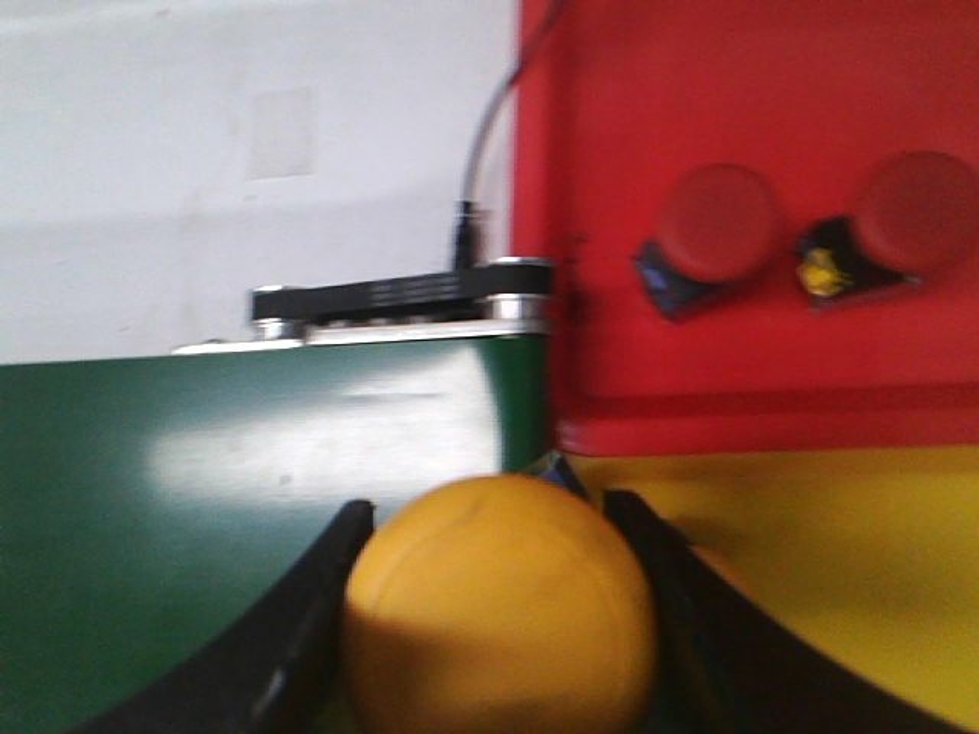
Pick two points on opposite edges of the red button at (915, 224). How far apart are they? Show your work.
Real size ≈ 3.7 cm
Endpoints: (915, 152), (915, 272)
Size in the image = 272 - 152 = 120 px
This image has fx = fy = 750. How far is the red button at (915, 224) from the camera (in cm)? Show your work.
Distance from the camera = focal length × real size / size in the image = 750 × 3.7 / 120 = 23.1 cm
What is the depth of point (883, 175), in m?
0.229
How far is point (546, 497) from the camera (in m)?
0.092
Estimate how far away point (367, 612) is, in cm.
8.4
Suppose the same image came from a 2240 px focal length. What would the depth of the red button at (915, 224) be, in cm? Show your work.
Distance from the camera = focal length × real size / size in the image = 2240 × 3.7 / 120 = 69.1 cm
